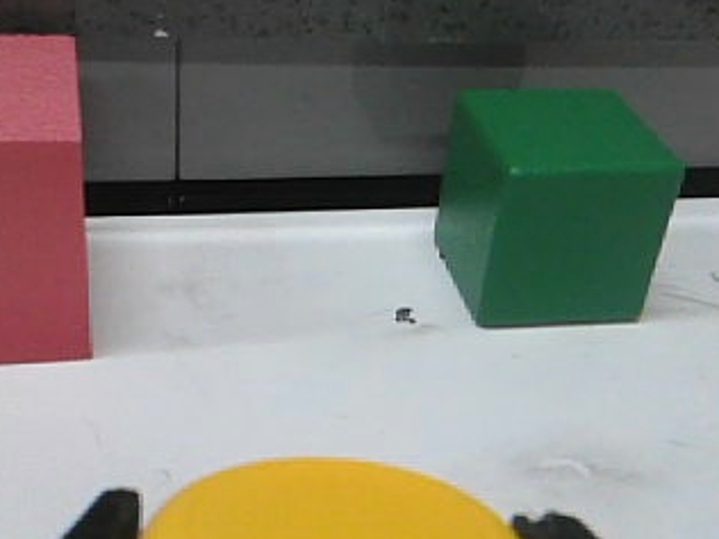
How wide does the green cube measure?
approx. 6.5 centimeters
What's the z-distance of the green cube from the camera?
approx. 28.3 centimeters
